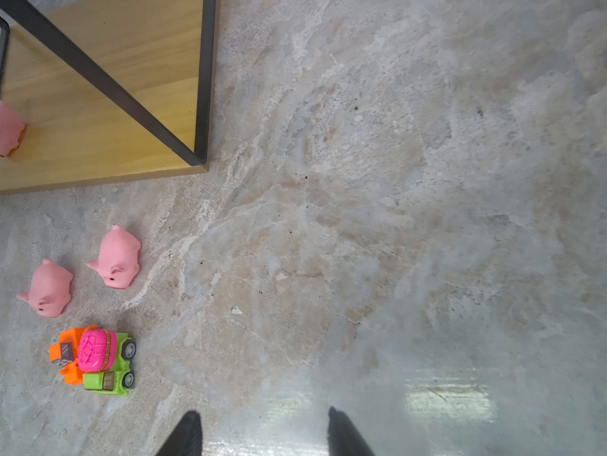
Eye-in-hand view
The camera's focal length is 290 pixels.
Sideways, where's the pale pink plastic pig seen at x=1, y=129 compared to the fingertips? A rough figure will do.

left: 11 inches

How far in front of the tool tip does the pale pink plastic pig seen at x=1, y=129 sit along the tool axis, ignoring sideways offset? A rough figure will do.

11 inches

